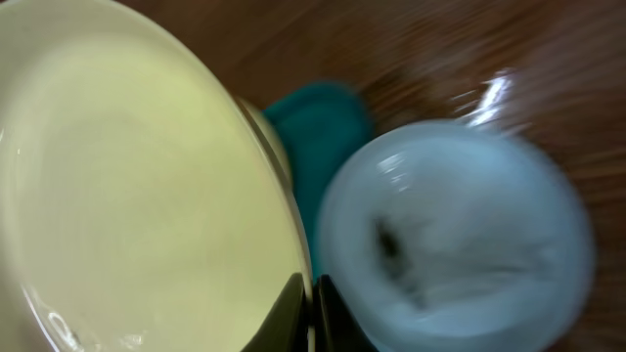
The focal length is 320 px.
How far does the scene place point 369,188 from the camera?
278 mm

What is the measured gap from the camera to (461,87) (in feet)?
0.84

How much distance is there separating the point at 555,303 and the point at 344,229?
16.5 centimetres

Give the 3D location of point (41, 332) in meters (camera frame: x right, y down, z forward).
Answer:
(-0.128, 0.075, 0.150)

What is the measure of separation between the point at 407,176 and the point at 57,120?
0.23m

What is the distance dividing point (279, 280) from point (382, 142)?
0.642 feet

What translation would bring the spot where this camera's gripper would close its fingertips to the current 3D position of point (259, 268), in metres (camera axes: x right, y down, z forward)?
(-0.017, -0.003, 0.013)

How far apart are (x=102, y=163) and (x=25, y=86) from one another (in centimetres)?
4.1

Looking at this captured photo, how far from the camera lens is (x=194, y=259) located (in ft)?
0.39

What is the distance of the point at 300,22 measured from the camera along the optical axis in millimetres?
325

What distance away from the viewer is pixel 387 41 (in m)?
0.28

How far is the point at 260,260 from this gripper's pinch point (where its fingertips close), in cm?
2.1

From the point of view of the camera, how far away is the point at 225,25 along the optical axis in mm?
373

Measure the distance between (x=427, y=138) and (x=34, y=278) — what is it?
26.8 cm

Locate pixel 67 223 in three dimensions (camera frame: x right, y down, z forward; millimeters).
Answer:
(-105, 21, 136)

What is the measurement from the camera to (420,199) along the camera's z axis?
26.5cm

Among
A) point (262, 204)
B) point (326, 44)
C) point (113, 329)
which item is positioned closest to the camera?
point (262, 204)

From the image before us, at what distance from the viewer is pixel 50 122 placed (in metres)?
0.12

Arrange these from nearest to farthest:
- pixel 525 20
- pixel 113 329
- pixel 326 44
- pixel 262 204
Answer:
pixel 262 204 → pixel 113 329 → pixel 525 20 → pixel 326 44

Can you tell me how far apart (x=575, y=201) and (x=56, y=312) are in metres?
0.32

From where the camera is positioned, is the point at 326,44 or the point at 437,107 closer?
the point at 437,107

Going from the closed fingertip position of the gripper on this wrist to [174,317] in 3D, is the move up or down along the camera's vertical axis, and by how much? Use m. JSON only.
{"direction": "down", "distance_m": 0.022}

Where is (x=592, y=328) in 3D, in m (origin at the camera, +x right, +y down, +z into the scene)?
(0.195, 0.106, 0.218)

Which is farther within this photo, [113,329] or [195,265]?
[113,329]

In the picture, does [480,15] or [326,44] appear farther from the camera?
[326,44]

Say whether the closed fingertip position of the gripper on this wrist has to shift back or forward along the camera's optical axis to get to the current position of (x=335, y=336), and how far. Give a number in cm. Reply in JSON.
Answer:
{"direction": "back", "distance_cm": 3.6}

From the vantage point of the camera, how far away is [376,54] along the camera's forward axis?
288mm
